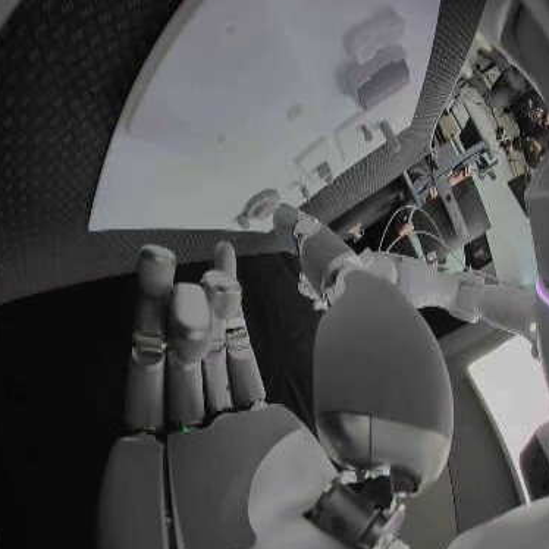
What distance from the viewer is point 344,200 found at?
586mm

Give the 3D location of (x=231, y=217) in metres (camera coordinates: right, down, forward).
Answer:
(-0.072, -0.076, 0.322)

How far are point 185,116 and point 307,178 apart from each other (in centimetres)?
24.4

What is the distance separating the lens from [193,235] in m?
0.304

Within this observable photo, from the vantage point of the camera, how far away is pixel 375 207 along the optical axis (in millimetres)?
1351

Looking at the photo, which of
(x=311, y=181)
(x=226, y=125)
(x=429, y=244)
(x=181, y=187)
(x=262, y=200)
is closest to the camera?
(x=226, y=125)

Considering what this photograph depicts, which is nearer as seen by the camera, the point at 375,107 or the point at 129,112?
the point at 129,112

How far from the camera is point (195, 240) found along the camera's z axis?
321 mm

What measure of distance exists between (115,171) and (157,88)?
0.068m

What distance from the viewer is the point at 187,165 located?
17.5cm

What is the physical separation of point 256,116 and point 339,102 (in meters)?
0.105

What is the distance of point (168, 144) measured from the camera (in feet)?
0.465

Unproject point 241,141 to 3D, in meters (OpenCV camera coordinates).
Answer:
(-0.034, -0.113, 0.190)

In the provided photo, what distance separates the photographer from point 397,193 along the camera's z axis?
124.2 cm

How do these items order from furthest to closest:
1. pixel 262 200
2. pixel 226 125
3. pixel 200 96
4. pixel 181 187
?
1. pixel 262 200
2. pixel 181 187
3. pixel 226 125
4. pixel 200 96

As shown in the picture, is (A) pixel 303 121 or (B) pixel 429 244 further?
(B) pixel 429 244

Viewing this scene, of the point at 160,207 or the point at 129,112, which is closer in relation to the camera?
the point at 129,112

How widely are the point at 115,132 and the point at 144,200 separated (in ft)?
0.261

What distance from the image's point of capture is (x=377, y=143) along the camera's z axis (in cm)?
32.3

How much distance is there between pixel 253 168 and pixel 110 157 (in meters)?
0.164

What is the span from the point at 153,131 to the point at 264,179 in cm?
17.5

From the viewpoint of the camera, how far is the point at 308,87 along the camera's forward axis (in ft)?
0.532

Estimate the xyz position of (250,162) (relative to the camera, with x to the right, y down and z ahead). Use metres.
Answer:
(-0.029, -0.109, 0.225)
